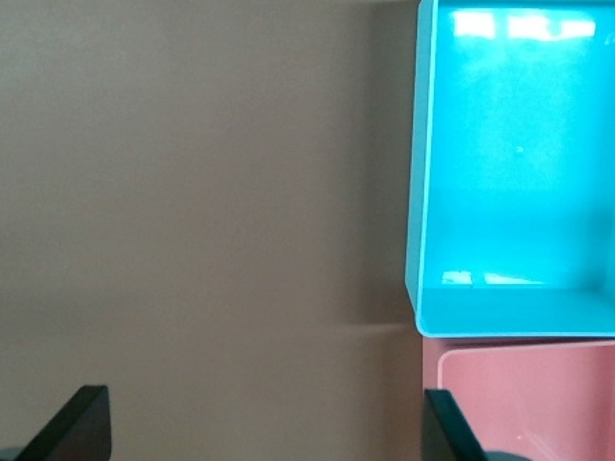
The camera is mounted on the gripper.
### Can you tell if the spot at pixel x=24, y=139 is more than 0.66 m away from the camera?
nope

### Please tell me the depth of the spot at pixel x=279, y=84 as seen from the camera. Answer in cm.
Around 51.5 cm.

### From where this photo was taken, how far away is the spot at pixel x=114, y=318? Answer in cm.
About 56.9 cm.

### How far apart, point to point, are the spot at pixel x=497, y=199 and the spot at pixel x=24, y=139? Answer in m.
My estimate is 0.486 m.

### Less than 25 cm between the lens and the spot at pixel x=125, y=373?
nope

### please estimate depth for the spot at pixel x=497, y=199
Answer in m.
0.557 m, roughly.

